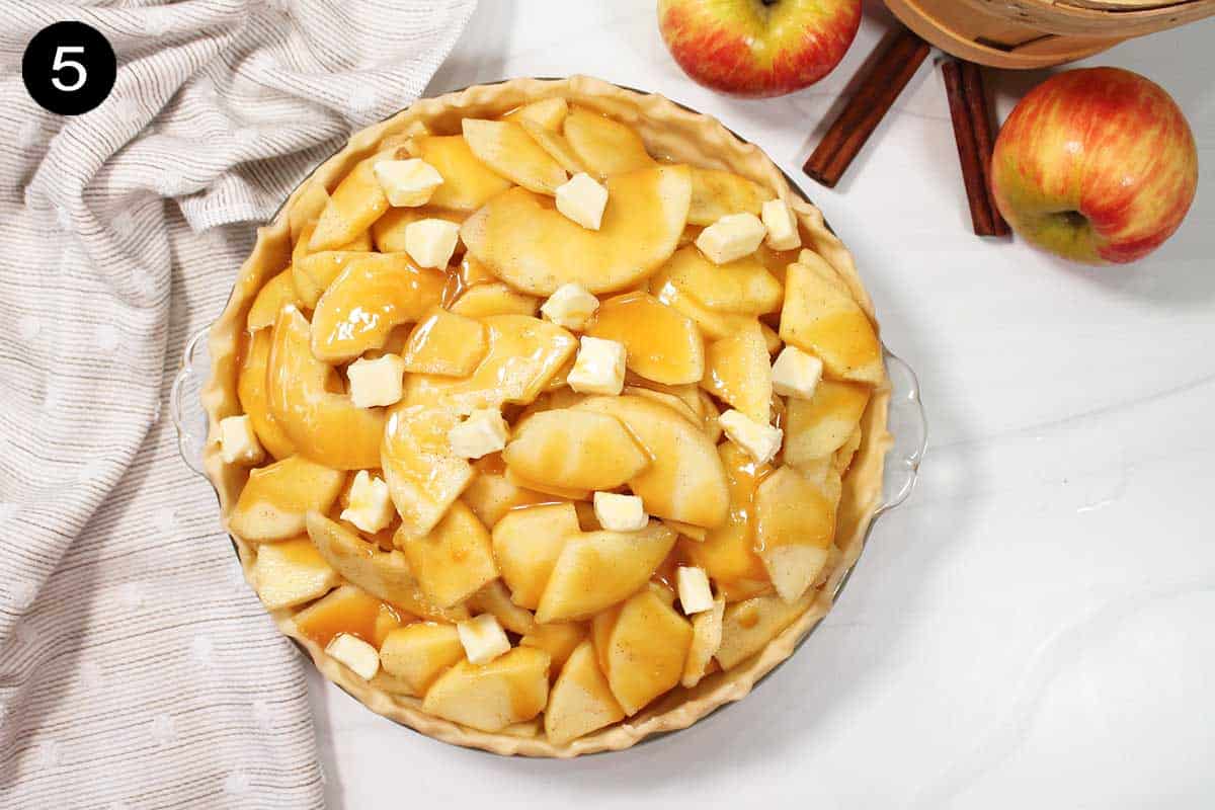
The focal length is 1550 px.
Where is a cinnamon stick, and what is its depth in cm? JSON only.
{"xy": [973, 144], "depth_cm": 63.8}
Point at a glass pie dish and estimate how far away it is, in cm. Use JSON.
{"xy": [674, 513], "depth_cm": 53.4}
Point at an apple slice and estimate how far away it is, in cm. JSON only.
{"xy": [575, 247], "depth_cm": 54.1}
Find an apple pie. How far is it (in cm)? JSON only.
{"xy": [545, 416], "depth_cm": 52.9}
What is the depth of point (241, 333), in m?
0.582
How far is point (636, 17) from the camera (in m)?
0.653
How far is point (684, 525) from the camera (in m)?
0.539
